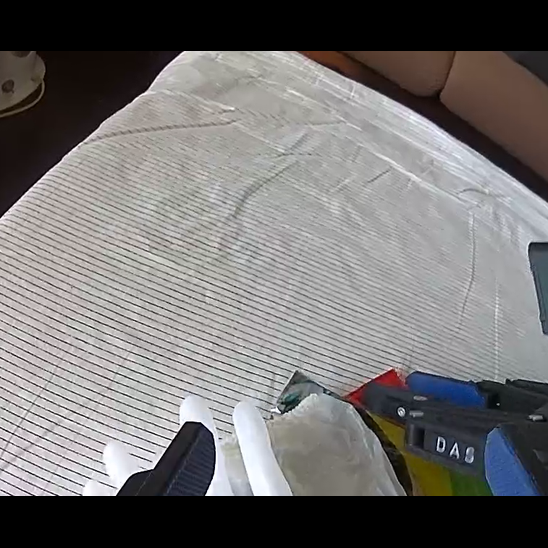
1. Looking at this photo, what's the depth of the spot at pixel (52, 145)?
Roughly 0.865m
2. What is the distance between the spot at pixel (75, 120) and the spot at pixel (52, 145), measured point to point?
Roughly 0.098m
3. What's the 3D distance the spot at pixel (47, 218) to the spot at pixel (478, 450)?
Roughly 0.283m
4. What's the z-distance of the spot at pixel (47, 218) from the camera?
Roughly 0.272m
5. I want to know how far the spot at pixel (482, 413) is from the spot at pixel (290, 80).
Roughly 0.411m
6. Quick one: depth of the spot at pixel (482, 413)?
Roughly 0.176m
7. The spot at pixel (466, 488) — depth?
Roughly 0.249m
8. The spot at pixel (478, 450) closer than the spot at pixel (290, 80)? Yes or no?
Yes
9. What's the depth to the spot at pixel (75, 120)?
Roughly 0.927m
